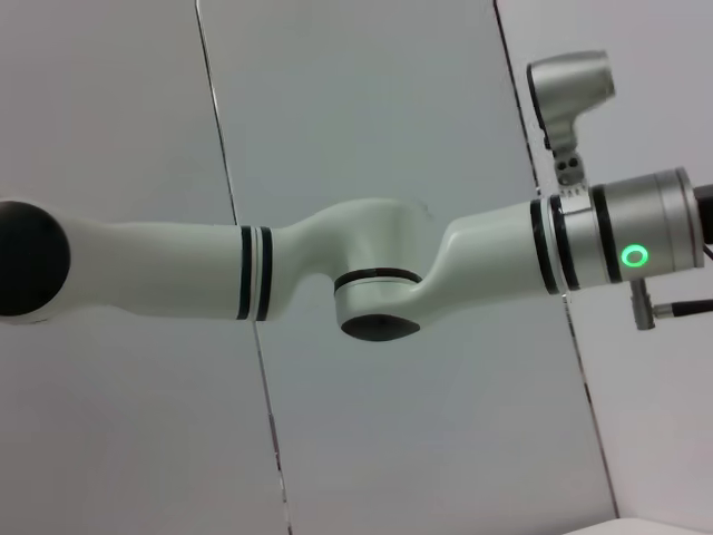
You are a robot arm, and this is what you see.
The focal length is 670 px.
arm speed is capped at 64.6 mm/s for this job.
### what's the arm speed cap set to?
64.6 mm/s

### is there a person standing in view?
no, nobody in view

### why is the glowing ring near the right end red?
it's not red, the glowing ring is green.

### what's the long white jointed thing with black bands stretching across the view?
a robot arm

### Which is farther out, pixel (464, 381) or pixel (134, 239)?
Pixel (464, 381), it's more distant.

